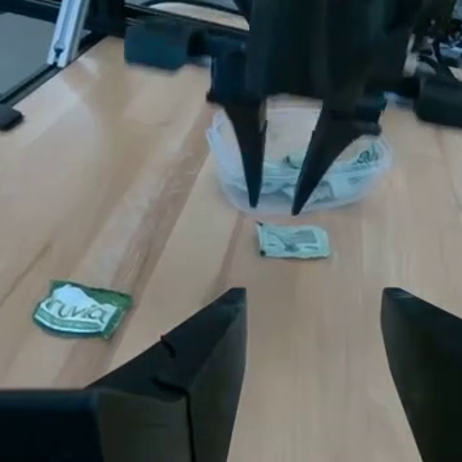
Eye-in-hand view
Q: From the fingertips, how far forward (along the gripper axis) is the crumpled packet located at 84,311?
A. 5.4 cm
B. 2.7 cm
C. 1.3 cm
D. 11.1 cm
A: D
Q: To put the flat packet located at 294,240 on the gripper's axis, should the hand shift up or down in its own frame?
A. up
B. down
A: B
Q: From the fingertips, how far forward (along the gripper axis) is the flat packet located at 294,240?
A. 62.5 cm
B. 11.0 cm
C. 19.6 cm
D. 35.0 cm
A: C
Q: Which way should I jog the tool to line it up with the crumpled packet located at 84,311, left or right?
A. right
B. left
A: B
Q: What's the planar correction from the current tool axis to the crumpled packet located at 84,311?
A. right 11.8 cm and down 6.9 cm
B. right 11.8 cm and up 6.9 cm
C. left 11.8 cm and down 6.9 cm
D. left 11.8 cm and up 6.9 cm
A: C
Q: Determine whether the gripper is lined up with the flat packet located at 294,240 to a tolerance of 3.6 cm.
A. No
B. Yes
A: A
